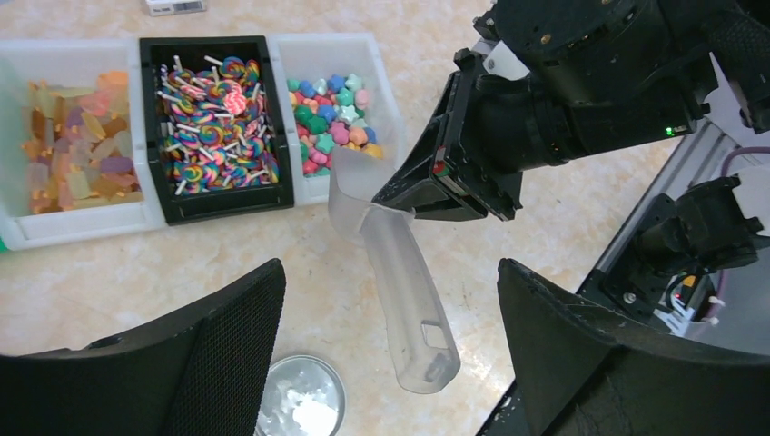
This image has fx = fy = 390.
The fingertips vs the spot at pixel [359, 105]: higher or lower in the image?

Lower

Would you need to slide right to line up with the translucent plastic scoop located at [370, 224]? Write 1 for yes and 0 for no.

0

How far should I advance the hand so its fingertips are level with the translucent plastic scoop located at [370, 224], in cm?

8.5 cm

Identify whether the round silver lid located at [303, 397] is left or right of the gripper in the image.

Left

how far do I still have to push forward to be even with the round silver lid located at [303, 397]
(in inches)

1.0 in

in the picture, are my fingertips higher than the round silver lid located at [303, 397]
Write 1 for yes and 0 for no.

1

